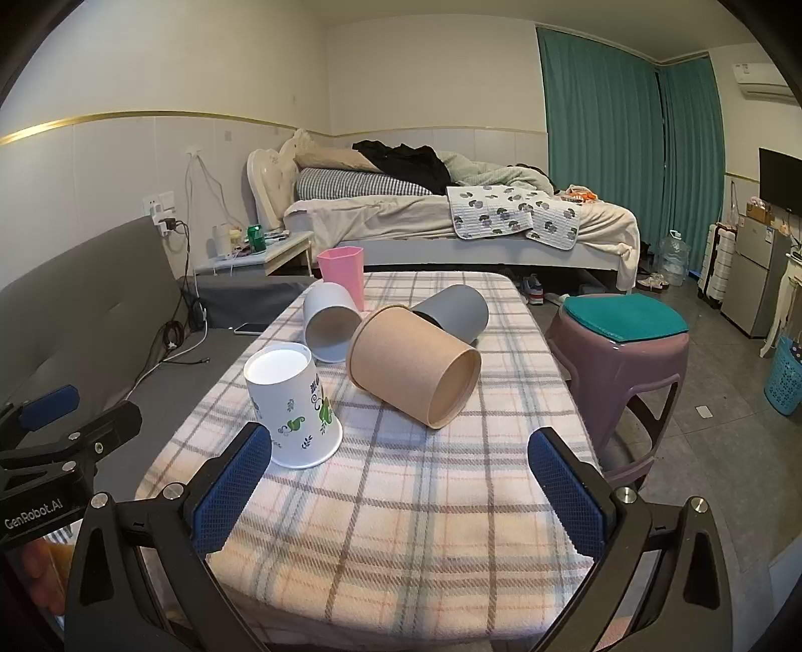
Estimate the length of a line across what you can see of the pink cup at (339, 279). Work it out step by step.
Actual span ≈ 5.7 cm
Edge pixels: (324, 280), (363, 278)
Span in the image = sqrt((363 - 324)^2 + (280 - 278)^2) = 39 px
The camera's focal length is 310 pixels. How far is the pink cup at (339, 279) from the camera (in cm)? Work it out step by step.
Depth = focal length * actual span / span in the image = 310 * 5.7 / 39 = 45.3 cm
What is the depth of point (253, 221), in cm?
150.3
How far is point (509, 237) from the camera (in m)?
1.389
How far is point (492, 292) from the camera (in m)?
0.509
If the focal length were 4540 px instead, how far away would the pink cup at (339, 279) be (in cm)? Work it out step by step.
Depth = focal length * actual span / span in the image = 4540 * 5.7 / 39 = 663.5 cm
